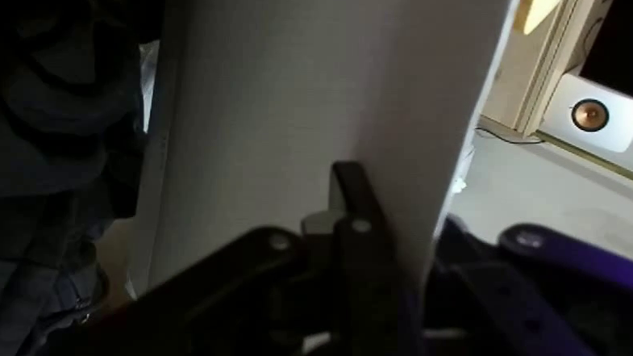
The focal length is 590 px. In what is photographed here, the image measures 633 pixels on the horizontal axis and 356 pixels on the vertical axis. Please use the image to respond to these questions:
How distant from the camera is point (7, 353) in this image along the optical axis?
1.022ft

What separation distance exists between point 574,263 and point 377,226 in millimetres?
39

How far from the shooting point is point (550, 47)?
82.64 inches

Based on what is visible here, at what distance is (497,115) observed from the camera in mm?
2360

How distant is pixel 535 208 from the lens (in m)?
2.781

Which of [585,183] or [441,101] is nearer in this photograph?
[441,101]

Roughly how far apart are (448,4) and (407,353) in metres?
0.076

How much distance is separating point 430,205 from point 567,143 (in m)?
2.588

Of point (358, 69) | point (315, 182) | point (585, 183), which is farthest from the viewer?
point (585, 183)

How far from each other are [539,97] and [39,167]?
7.283 feet

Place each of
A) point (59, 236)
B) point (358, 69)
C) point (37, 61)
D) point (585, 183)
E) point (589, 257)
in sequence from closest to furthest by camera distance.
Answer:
point (589, 257)
point (358, 69)
point (37, 61)
point (59, 236)
point (585, 183)

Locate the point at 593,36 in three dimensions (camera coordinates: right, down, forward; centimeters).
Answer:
(92.5, -47.7, 206.7)

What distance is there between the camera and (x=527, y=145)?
2764 millimetres

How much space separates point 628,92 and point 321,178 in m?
2.093

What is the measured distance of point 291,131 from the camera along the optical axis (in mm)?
195

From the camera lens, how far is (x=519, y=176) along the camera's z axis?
279.3 cm

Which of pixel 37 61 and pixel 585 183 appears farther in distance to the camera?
pixel 585 183

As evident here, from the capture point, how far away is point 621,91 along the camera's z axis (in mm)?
2024

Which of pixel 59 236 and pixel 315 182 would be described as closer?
pixel 315 182

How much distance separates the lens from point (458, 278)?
0.351 ft

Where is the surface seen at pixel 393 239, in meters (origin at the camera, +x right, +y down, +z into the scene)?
(0.017, 0.014, 0.138)

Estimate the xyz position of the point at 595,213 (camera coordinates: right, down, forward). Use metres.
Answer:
(1.188, 0.148, 2.681)

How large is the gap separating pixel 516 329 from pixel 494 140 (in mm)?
2872
